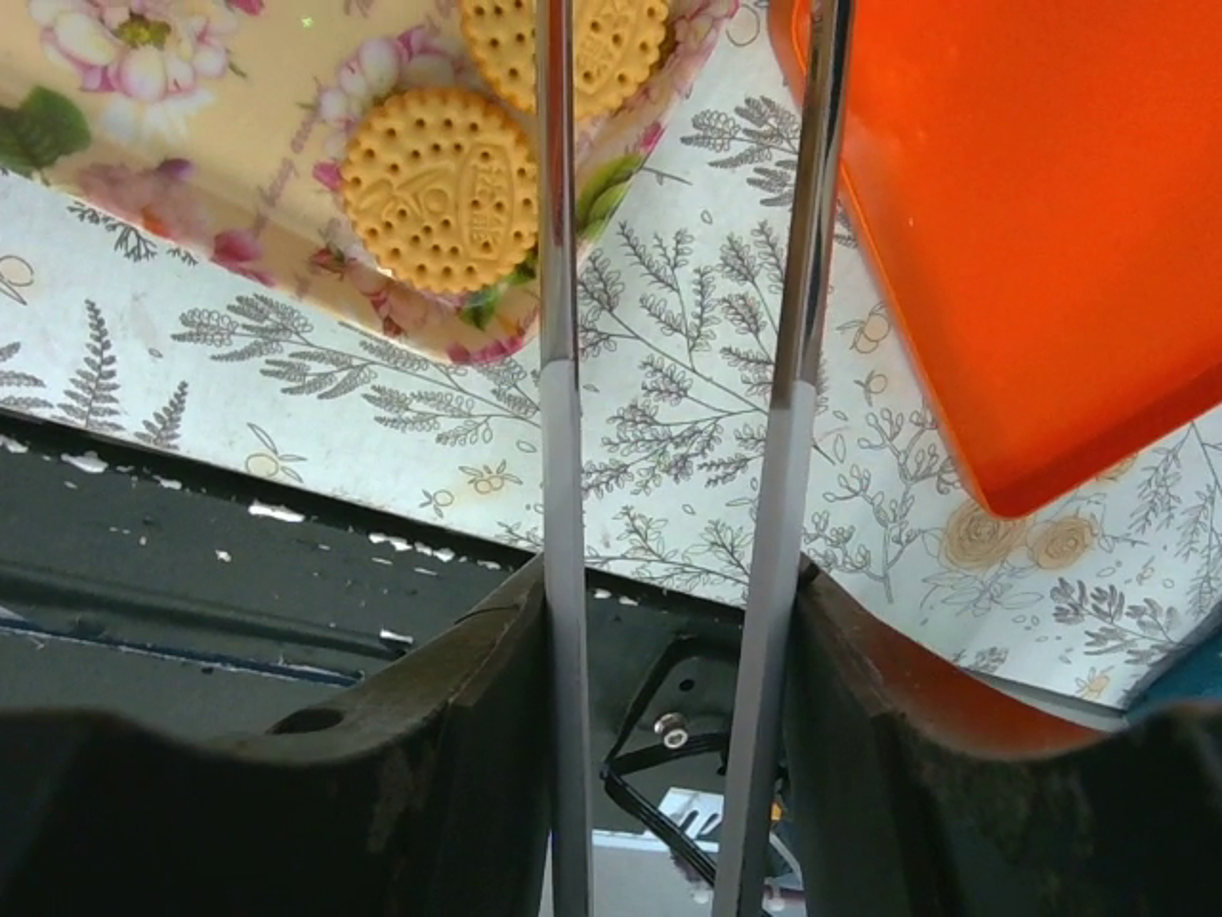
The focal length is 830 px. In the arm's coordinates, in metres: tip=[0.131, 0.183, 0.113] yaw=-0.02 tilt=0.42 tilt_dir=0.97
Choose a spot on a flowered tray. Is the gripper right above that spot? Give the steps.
Flowered tray: pixel (172, 106)
Spot straight below the gripper: (586, 343)
Gap right in the picture ≈ -0.090 m
Gap up in the picture ≈ 0.069 m
Picture right, in the arm's axes = (cos(yaw), sin(yaw)) = (cos(-0.02), sin(-0.02)) = (1.000, -0.020)
Picture up, in the arm's axes = (-sin(yaw), cos(yaw)) = (0.020, 1.000)
Move = gap right × picture right + gap up × picture up = -0.090 × (1.000, -0.020) + 0.069 × (0.020, 1.000) = (-0.089, 0.071) m
Goal = tip + move = (0.131, 0.183) + (-0.089, 0.071) = (0.042, 0.254) m
Length of the move = √((-0.089)² + 0.071²) = 0.114 m
Lined up (within 0.02 m)? 0.114 ≥ 0.02, so no
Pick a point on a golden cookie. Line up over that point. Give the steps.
Golden cookie: pixel (436, 170)
Spot straight below the gripper: (586, 343)
Gap right in the picture ≈ -0.035 m
Gap up in the picture ≈ 0.053 m
Picture right, in the arm's axes = (cos(yaw), sin(yaw)) = (cos(-0.02), sin(-0.02)) = (1.000, -0.020)
Picture up, in the arm's axes = (-sin(yaw), cos(yaw)) = (0.020, 1.000)
Move = gap right × picture right + gap up × picture up = -0.035 × (1.000, -0.020) + 0.053 × (0.020, 1.000) = (-0.034, 0.054) m
Goal = tip + move = (0.131, 0.183) + (-0.034, 0.054) = (0.097, 0.237) m
Length of the move = √((-0.034)² + 0.054²) = 0.064 m
Already lined up (within 0.02 m)? 0.064 ≥ 0.02, so no
